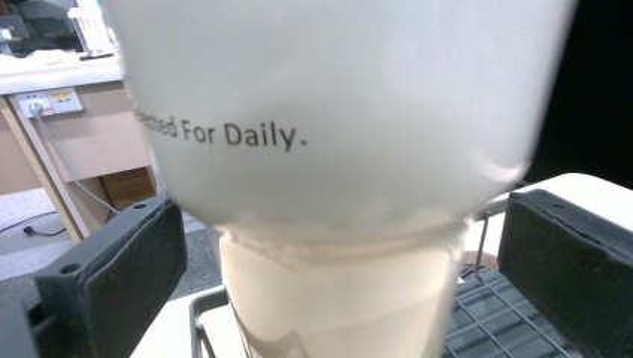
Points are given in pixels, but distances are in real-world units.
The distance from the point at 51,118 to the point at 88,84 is 17.9 centimetres.
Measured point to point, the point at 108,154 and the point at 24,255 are 64.8 centimetres apart.
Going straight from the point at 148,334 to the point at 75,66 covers 118.6 centimetres.
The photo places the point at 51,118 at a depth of 111.7 centimetres.
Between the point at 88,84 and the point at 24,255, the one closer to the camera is the point at 88,84.
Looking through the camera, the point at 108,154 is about 123.7 centimetres away.
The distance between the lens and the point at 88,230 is 135.7 centimetres.
